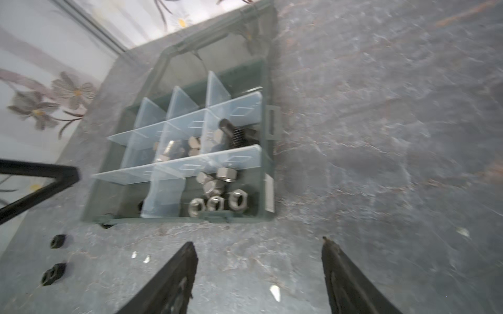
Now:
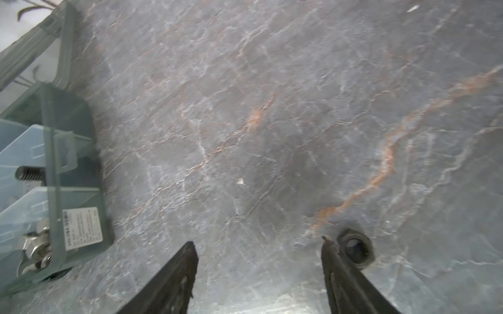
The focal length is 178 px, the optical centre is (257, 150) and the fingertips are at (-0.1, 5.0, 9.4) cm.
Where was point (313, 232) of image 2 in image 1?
out of view
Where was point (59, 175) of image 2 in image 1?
[267, 141]
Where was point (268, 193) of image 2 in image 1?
out of view
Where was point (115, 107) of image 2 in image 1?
[298, 96]
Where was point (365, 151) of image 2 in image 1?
out of view
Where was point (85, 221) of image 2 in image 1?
[270, 189]
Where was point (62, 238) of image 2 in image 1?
[264, 197]
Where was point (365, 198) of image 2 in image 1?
out of view
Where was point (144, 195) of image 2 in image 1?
[318, 189]
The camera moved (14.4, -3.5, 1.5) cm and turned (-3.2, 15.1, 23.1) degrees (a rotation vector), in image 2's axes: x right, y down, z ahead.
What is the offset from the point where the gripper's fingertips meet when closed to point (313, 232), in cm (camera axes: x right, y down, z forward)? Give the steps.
In image 1: out of view, so can't triangulate
Estimated depth ≈ 13.8 cm
Right of the camera ≈ 4.3 cm
Down from the camera ≈ 5.9 cm
Offset = (right, down, depth) − fingertips = (4.3, 5.9, 13.8) − (-0.1, 5.0, 9.4) = (4.4, 0.9, 4.4) cm
If I closed now, would that point be between the fingertips? no
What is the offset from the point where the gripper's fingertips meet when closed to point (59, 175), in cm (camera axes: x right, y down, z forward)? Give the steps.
In image 1: (267, 141)
Lens distortion: small
With the camera's turn undone = (267, 141) rotated by (3.2, -15.1, -23.1) degrees = (214, 137)
Shift in x = 214 − 59 = 155 px
Pixels from centre = 214 − 257 = -43 px
Depth = (focal length × move right − pixels from centre × move ahead) ÷ shift = (178 × 14.4 − (-43) × 1.5) ÷ 155 = (2563.2 − (-64.5)) ÷ 155 = 2627.7 ÷ 155 = 17.0 cm
Right of the camera ≈ -19.0 cm
Down from the camera ≈ 2.2 cm
Offset = (right, down, depth) − fingertips = (-19.0, 2.2, 17.0) − (-0.1, 5.0, 9.4) = (-18.9, -2.8, 7.6) cm
If I closed now, would that point be between the fingertips? no
